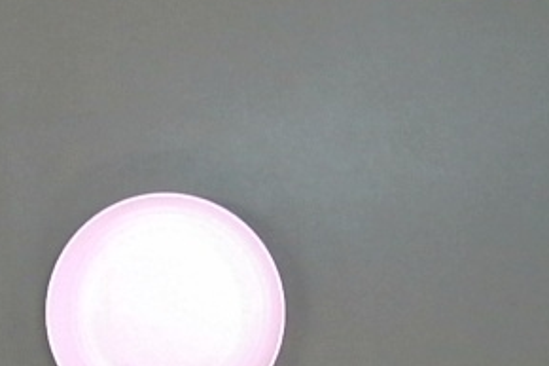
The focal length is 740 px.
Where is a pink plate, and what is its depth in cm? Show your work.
Location: (167, 311)
Edge pixels: (46, 312), (284, 312)
Size in pixels = 284 − 46 = 238 px
Real size ≈ 19.7 cm
Depth = focal length × real size ÷ size in pixels = 740 × 19.7 ÷ 238 = 61.3 cm
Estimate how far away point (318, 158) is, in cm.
62.9
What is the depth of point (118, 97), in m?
0.63
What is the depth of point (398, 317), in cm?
62.9
